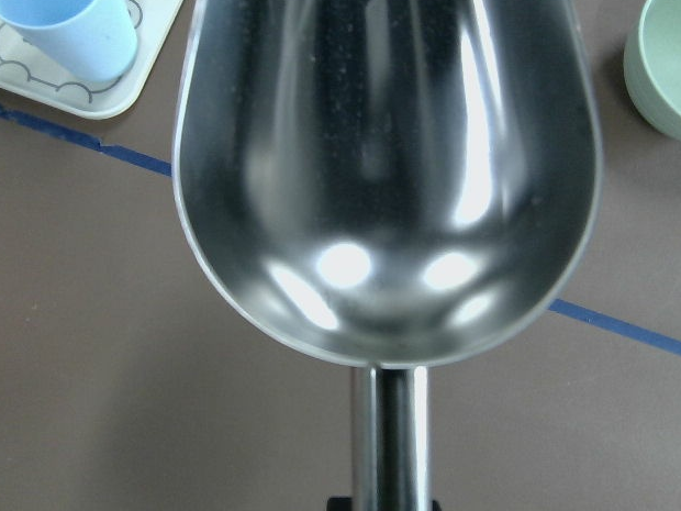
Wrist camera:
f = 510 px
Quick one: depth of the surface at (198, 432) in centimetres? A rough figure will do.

about 34 cm

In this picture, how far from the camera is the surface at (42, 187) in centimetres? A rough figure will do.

about 36 cm

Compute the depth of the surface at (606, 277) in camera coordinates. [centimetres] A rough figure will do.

about 37 cm

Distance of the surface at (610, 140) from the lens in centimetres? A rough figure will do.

about 39 cm

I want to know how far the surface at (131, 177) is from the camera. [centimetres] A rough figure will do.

about 37 cm

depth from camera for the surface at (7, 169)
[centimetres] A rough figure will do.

about 37 cm

